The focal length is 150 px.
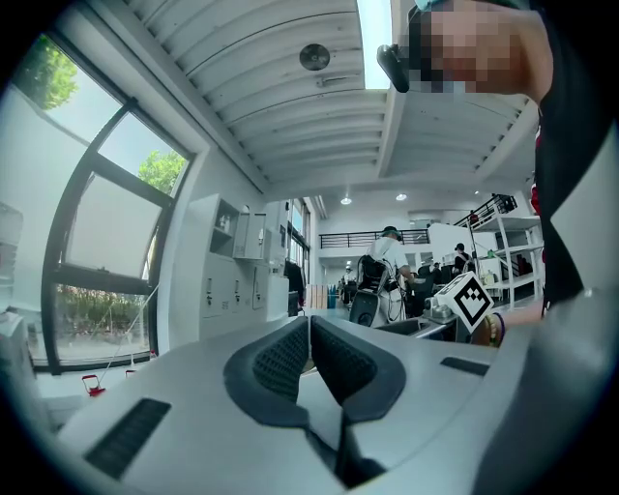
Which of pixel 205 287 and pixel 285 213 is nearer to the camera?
pixel 205 287

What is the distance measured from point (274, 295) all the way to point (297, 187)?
73.71 inches

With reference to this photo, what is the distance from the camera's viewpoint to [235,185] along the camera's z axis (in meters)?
1.917

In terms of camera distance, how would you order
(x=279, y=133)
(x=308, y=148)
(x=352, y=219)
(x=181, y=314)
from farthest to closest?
(x=352, y=219) → (x=308, y=148) → (x=279, y=133) → (x=181, y=314)

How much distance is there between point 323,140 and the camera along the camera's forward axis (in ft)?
5.827

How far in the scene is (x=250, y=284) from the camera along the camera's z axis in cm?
141.9

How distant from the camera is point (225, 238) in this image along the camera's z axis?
4.106 feet

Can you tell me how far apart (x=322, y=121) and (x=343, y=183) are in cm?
104.6

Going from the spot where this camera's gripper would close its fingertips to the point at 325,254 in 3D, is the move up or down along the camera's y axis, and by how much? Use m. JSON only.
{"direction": "down", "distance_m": 0.283}

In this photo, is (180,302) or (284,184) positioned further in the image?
(284,184)

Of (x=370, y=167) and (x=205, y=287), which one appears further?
(x=370, y=167)

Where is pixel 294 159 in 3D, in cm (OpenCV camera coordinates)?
(-27.1, -138.0, 212.8)

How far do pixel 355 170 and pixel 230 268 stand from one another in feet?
7.710

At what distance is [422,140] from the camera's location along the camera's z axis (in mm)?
1551

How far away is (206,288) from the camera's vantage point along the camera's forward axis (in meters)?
0.880

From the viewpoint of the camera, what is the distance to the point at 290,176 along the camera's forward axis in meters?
2.545

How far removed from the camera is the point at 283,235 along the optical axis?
3.744 meters

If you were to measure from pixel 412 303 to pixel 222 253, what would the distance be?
2.980m

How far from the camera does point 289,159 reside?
6.983 feet

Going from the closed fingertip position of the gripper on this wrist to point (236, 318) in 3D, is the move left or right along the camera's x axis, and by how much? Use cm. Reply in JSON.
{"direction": "left", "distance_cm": 68.4}

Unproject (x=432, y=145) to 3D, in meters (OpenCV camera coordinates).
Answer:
(1.854, -1.529, 1.583)

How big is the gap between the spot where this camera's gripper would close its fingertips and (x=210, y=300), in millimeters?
1137

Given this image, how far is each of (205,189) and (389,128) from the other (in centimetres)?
221.4

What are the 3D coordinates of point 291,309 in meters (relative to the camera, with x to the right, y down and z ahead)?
(-0.433, 1.416, 3.018)

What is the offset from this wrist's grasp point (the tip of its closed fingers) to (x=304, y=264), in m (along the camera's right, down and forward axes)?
(-0.269, 0.638, 5.087)

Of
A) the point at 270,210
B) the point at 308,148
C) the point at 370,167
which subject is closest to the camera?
the point at 308,148

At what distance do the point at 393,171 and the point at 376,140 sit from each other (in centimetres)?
71.2
